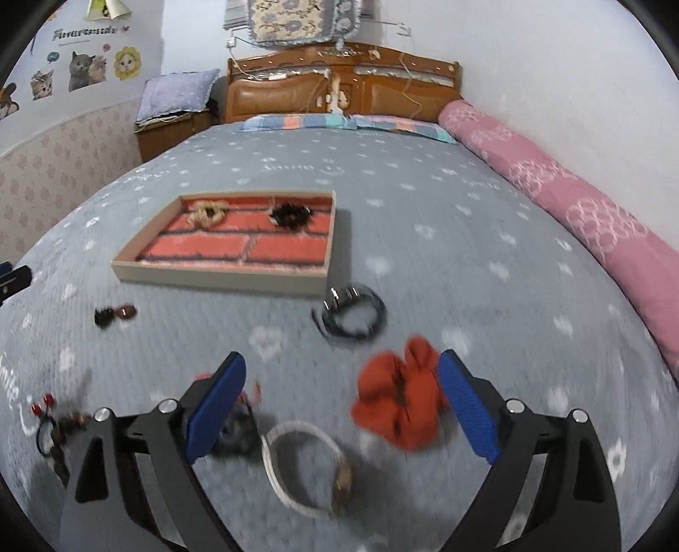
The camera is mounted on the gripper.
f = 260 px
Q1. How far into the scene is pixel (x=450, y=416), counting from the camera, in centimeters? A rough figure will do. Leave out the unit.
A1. 19

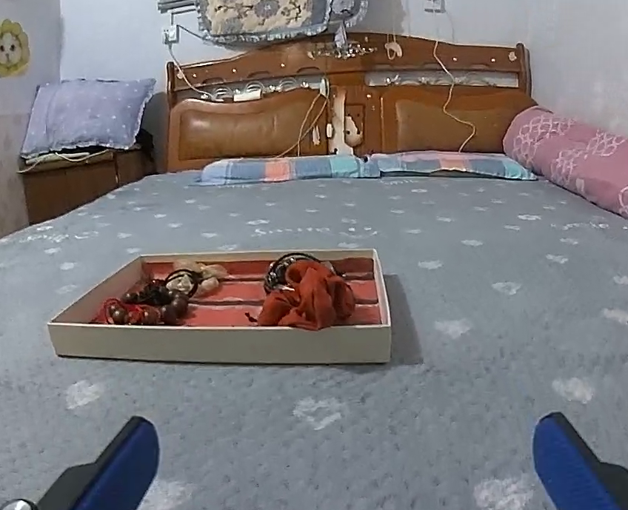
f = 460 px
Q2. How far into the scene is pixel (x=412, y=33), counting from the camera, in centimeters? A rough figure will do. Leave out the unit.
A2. 199

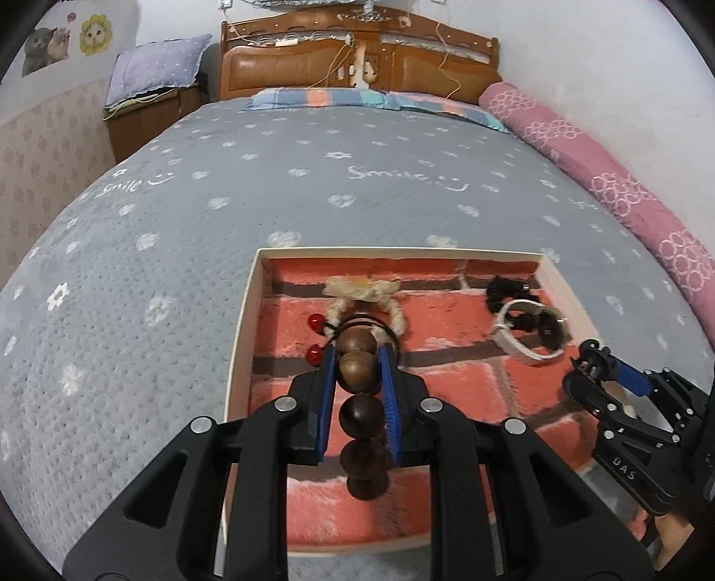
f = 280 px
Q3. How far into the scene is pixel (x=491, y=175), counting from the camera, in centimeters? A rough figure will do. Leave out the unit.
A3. 57

